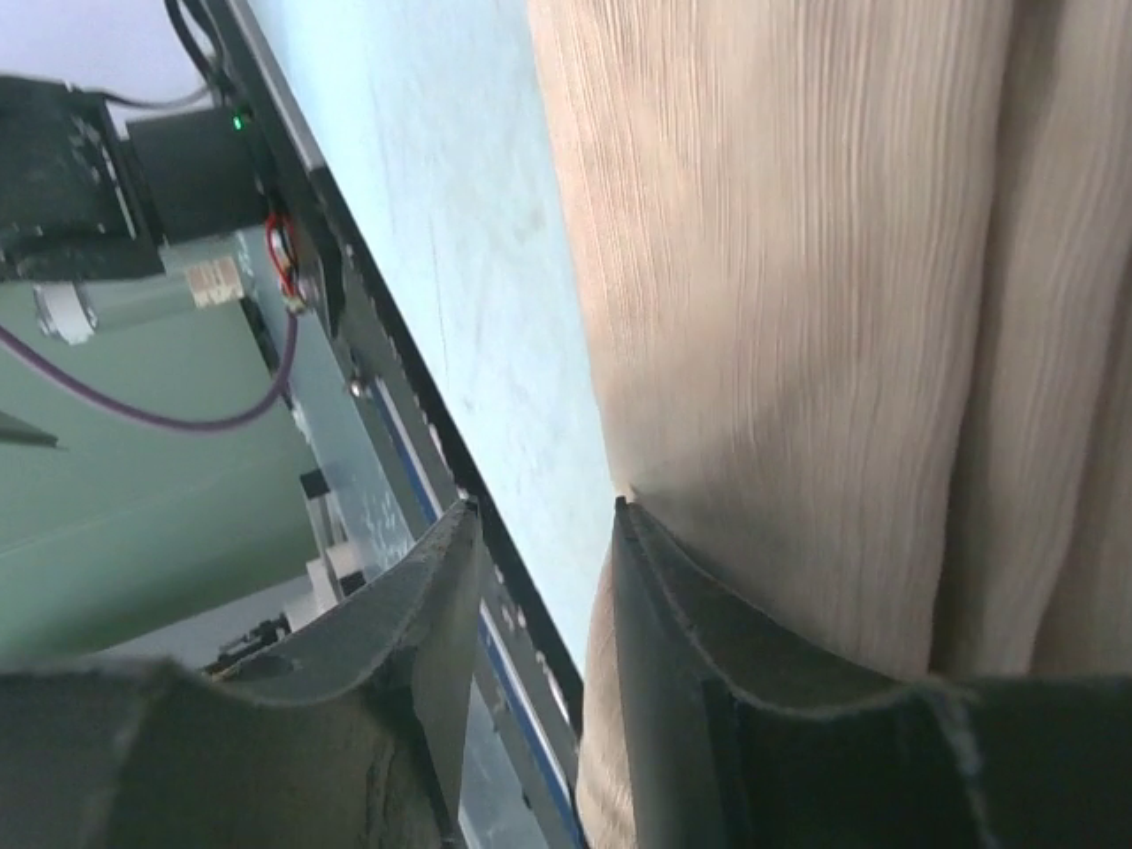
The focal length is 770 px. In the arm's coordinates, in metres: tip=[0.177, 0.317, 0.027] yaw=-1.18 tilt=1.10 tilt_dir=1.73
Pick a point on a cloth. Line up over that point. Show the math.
Cloth: pixel (931, 207)
Where the gripper would land: (599, 491)
Offset right in the image ≈ 0.050 m
Offset up in the image ≈ 0.079 m
Image right, in the arm's axes = (cos(yaw), sin(yaw)) = (cos(-1.18), sin(-1.18)) = (0.381, -0.925)
Image up, in the arm's axes = (-sin(yaw), cos(yaw)) = (0.925, 0.381)
Move = offset right × image right + offset up × image up = 0.050 × (0.381, -0.925) + 0.079 × (0.925, 0.381) = (0.092, -0.016) m
Target = tip + move = (0.177, 0.317) + (0.092, -0.016) = (0.269, 0.301) m
Distance to move = √(0.092² + (-0.016)²) = 0.093 m
Lined up before moving (within 0.02 m)? 0.093 ≥ 0.02, so no
